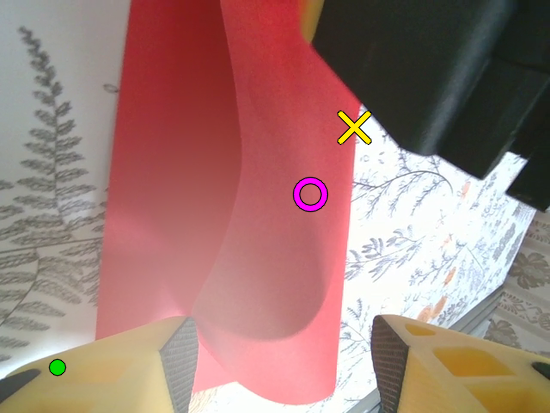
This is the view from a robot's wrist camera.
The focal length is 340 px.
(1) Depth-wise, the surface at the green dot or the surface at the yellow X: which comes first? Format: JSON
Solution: {"estimate": "surface at the green dot"}
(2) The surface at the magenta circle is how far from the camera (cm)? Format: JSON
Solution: {"estimate_cm": 12.8}
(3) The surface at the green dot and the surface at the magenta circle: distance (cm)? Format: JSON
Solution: {"estimate_cm": 9.1}
